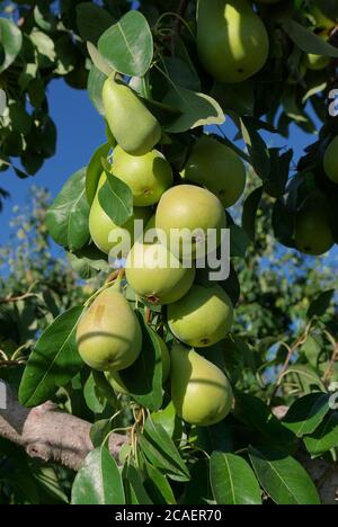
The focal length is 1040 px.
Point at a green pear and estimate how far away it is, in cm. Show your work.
Pixel: (109, 333)
Edges: (108, 369), (110, 287)
Span in pixels = √((110 − 108)² + (369 − 287)²) = 82 px
True span ≈ 7.6 cm
Distance from the camera = focal length × true span ÷ span in pixels = 1040 × 7.6 ÷ 82 = 96.4 cm
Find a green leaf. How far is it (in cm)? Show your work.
Pixel: (52, 360)
Edges: (29, 405), (79, 306)
Span in pixels = √((79 − 29)² + (405 − 306)²) = 111 px
True span ≈ 11.0 cm
Distance from the camera = focal length × true span ÷ span in pixels = 1040 × 11.0 ÷ 111 = 103.1 cm
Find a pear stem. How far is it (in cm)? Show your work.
Pixel: (107, 285)
Edges: (85, 305), (124, 271)
Span in pixels = √((124 − 85)² + (305 − 271)²) = 52 px
True span ≈ 5.2 cm
Distance from the camera = focal length × true span ÷ span in pixels = 1040 × 5.2 ÷ 52 = 104.0 cm
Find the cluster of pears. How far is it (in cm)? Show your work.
Pixel: (158, 259)
Edges: (127, 87), (178, 414)
Span in pixels = √((178 − 127)² + (414 − 87)²) = 331 px
True span ≈ 31.6 cm
Distance from the camera = focal length × true span ÷ span in pixels = 1040 × 31.6 ÷ 331 = 99.3 cm
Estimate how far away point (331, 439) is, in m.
1.086
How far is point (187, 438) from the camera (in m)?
1.171
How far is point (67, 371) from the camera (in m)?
1.036
